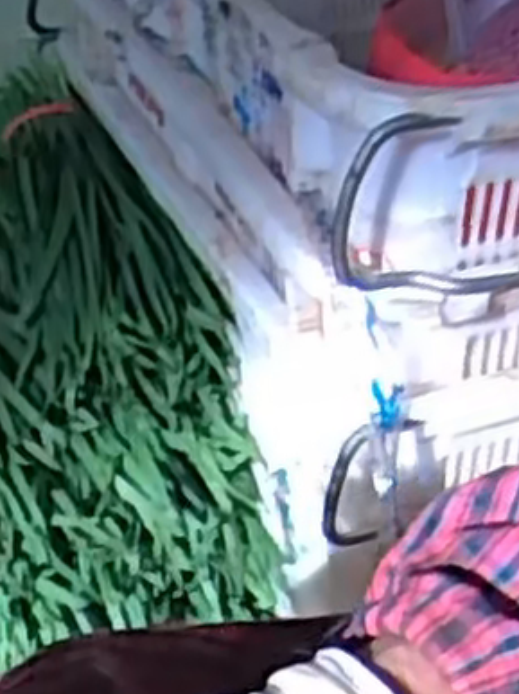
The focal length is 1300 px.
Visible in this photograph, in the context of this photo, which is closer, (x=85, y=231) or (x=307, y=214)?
(x=307, y=214)

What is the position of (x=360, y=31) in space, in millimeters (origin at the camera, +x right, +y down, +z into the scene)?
(105, -329, 1344)

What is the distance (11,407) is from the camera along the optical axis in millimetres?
941

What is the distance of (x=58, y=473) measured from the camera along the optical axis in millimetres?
950

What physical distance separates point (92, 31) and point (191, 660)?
763 millimetres

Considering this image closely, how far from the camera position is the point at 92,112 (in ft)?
3.761

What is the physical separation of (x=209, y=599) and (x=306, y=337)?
327 millimetres

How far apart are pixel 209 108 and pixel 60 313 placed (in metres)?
0.202

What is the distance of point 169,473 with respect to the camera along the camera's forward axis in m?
0.970

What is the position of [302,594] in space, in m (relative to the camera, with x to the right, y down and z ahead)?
(0.032, 0.181, 0.963)

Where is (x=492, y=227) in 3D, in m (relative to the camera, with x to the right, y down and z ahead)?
(0.129, -0.066, 0.707)

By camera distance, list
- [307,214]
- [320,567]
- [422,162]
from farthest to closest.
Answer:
1. [320,567]
2. [307,214]
3. [422,162]

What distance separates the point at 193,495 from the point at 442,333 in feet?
1.031

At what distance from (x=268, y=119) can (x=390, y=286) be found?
168 millimetres

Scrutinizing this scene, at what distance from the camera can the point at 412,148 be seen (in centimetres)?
66.1

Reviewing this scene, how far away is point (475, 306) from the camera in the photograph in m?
0.703

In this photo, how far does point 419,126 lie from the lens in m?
0.642

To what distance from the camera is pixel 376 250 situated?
0.716 metres

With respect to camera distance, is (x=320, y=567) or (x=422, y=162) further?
(x=320, y=567)

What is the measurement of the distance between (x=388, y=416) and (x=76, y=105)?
1.799 ft

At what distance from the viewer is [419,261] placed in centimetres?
71.7

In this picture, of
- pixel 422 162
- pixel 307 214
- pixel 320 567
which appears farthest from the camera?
pixel 320 567
